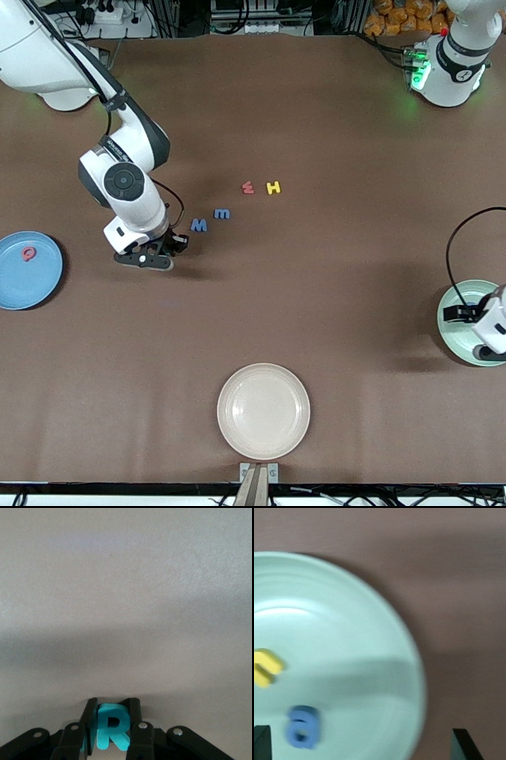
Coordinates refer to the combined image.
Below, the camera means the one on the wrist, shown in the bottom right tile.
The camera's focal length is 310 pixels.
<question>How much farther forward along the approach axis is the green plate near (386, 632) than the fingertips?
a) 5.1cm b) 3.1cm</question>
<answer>a</answer>
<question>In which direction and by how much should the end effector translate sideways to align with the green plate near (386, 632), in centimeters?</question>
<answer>right by 1.4cm</answer>
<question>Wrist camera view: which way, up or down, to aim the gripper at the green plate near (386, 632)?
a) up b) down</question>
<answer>a</answer>
